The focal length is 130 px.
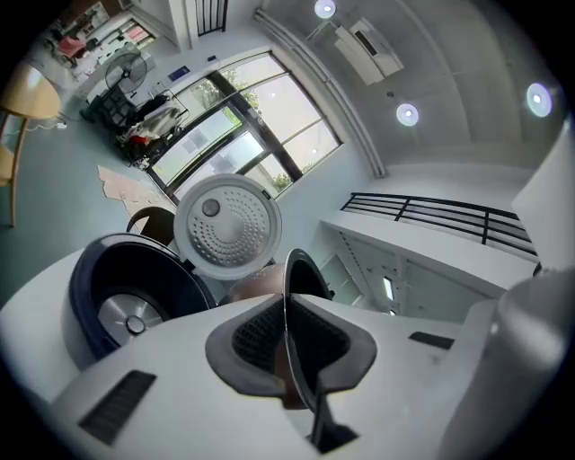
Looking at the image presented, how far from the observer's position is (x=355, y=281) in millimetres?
5470

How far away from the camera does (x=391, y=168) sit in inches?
154.53

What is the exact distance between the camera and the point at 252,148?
10.811ft

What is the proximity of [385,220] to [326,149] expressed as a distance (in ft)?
10.092

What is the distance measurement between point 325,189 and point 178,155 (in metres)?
4.166

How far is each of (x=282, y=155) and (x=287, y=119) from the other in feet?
4.041

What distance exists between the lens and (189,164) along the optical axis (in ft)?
9.170

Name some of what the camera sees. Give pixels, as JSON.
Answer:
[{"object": "dark blue rice cooker", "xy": [117, 279]}]

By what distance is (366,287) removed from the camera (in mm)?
5786

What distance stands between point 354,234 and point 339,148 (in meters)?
2.933

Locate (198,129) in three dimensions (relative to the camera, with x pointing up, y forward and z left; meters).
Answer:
(2.511, 2.674, 2.246)

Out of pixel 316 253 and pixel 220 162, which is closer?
pixel 220 162

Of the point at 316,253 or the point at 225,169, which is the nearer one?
the point at 225,169

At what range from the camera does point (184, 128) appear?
251.7 centimetres

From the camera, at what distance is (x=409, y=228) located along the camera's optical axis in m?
1.885

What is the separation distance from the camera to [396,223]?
214.9cm

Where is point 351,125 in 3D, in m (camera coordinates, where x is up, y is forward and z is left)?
(3.340, 3.570, -2.098)
